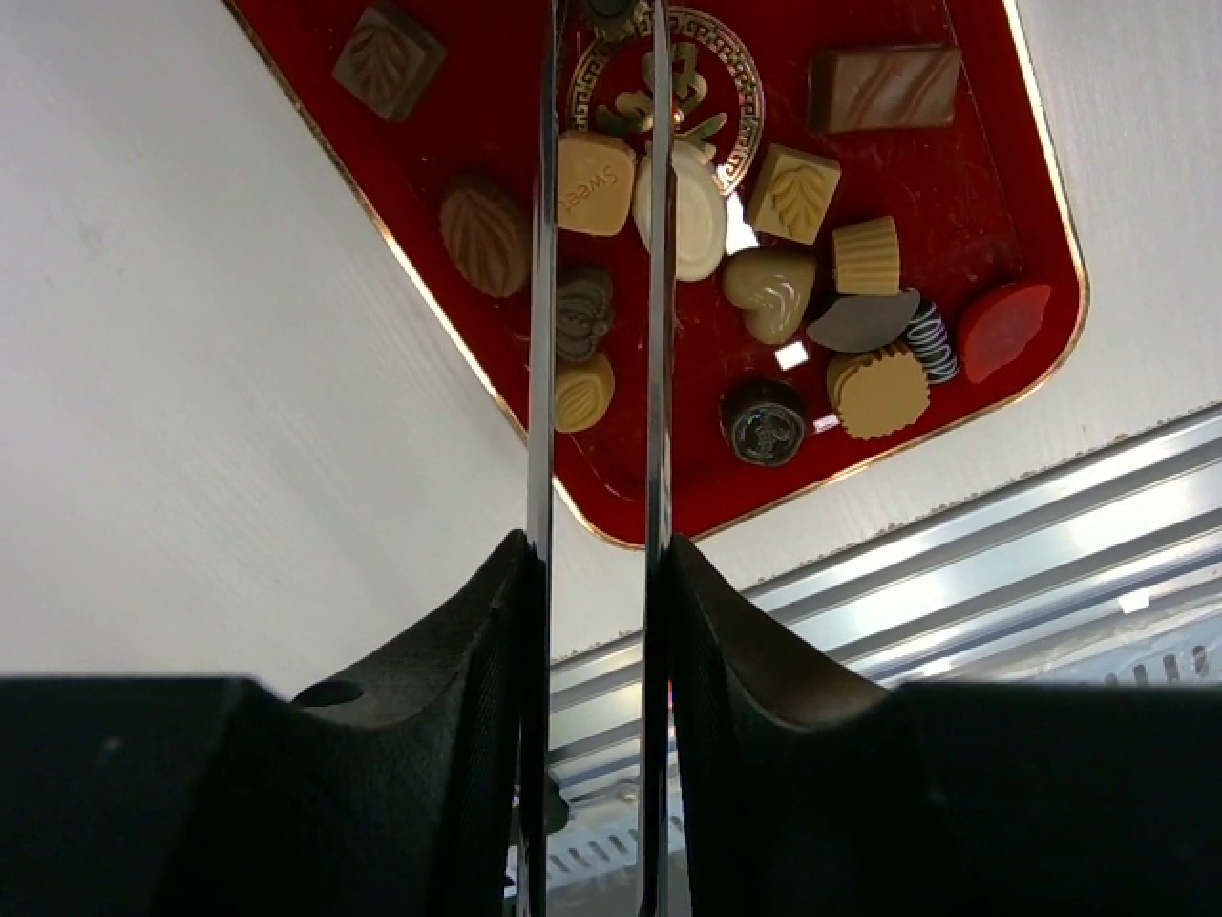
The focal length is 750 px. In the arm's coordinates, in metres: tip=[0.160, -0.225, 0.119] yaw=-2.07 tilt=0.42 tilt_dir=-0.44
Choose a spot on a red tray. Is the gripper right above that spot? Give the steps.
Red tray: pixel (974, 195)
Spot straight below the gripper: (606, 385)
Gap right in the image ≈ 0.107 m
Gap up in the image ≈ 0.057 m
Image right, in the arm's axes = (cos(yaw), sin(yaw)) = (cos(-2.07), sin(-2.07)) = (-0.479, -0.878)
Image up, in the arm's axes = (-sin(yaw), cos(yaw)) = (0.878, -0.479)
Move = gap right × image right + gap up × image up = 0.107 × (-0.479, -0.878) + 0.057 × (0.878, -0.479) = (-0.001, -0.121) m
New position = tip + move = (0.160, -0.225) + (-0.001, -0.121) = (0.159, -0.346) m
Distance to move = √((-0.001)² + (-0.121)²) = 0.121 m
Lined up (within 0.02 m)? 0.121 ≥ 0.02, so no
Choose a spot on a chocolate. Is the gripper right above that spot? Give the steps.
Chocolate: pixel (871, 86)
Spot straight below the gripper: (606, 385)
Gap right in the image ≈ 0.068 m
Gap up in the image ≈ 0.085 m
Image right, in the arm's axes = (cos(yaw), sin(yaw)) = (cos(-2.07), sin(-2.07)) = (-0.479, -0.878)
Image up, in the arm's axes = (-sin(yaw), cos(yaw)) = (0.878, -0.479)
Move = gap right × image right + gap up × image up = 0.068 × (-0.479, -0.878) + 0.085 × (0.878, -0.479) = (0.042, -0.100) m
New position = tip + move = (0.160, -0.225) + (0.042, -0.100) = (0.202, -0.325) m
Distance to move = √(0.042² + (-0.100)²) = 0.108 m
Lined up (within 0.02 m)? 0.108 ≥ 0.02, so no
